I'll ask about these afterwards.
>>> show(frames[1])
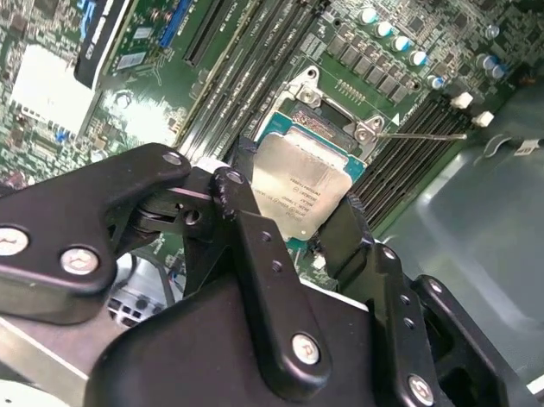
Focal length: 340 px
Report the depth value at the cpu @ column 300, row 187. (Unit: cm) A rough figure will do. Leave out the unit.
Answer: 15
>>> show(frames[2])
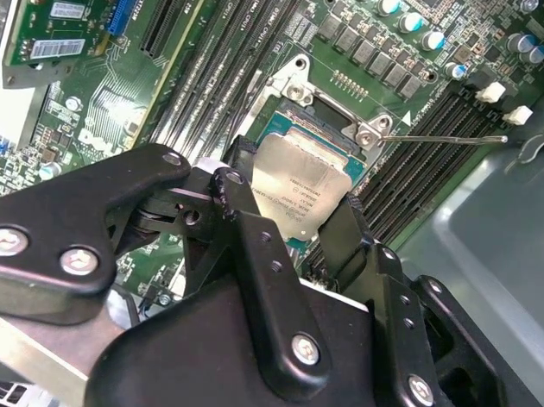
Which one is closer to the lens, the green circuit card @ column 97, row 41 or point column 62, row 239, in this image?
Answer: point column 62, row 239
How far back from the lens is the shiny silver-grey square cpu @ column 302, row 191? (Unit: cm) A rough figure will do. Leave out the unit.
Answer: 15
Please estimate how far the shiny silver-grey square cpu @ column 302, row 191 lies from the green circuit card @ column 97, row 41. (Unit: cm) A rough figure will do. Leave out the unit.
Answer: 12
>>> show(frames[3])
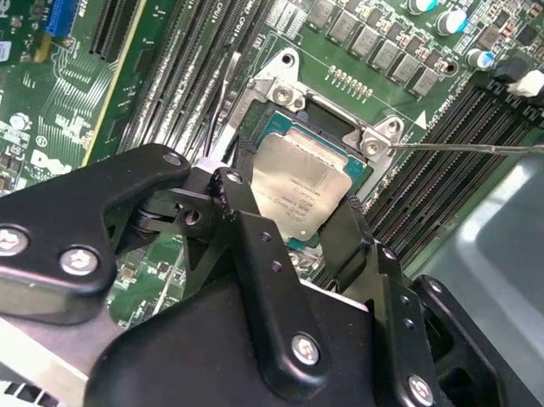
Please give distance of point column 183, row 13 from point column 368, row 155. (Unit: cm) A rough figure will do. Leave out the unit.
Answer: 10
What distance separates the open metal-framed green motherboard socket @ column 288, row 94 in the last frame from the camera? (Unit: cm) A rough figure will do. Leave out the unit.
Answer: 15
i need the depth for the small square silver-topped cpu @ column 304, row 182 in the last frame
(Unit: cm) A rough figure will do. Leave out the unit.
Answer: 15
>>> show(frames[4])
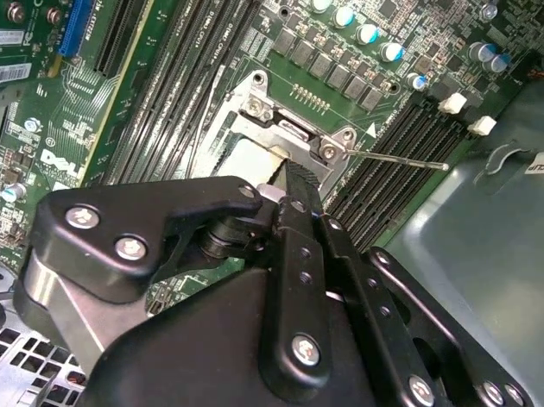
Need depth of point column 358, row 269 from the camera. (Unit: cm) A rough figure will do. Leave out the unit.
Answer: 10
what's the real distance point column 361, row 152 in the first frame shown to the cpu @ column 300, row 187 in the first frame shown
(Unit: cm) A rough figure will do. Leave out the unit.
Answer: 11
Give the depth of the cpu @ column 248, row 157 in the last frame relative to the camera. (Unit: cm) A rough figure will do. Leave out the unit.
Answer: 19
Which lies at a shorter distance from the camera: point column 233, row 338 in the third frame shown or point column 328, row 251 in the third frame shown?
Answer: point column 233, row 338 in the third frame shown
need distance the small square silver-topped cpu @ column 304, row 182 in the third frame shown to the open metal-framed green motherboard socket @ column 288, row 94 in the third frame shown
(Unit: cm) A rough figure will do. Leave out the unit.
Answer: 4
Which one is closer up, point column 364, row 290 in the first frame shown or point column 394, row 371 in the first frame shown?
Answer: point column 394, row 371 in the first frame shown
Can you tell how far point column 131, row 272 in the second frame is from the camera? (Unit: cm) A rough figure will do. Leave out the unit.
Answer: 24
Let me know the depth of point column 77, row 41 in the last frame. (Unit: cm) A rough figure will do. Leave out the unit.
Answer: 16
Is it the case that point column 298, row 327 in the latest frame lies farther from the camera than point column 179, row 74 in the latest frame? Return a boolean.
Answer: false
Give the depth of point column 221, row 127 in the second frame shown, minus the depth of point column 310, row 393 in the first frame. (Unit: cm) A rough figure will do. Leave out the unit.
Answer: 13
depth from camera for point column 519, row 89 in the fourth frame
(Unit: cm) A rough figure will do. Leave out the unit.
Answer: 18
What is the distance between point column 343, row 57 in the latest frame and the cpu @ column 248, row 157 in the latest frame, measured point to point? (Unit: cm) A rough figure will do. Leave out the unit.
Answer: 7
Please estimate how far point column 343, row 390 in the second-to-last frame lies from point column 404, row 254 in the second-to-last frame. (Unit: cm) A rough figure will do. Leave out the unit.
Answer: 13
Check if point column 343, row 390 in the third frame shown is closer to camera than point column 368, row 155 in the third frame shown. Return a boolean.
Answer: true
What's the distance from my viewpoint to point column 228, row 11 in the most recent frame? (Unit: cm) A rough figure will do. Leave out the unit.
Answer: 16
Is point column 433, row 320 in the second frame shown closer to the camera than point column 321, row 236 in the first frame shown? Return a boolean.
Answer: true
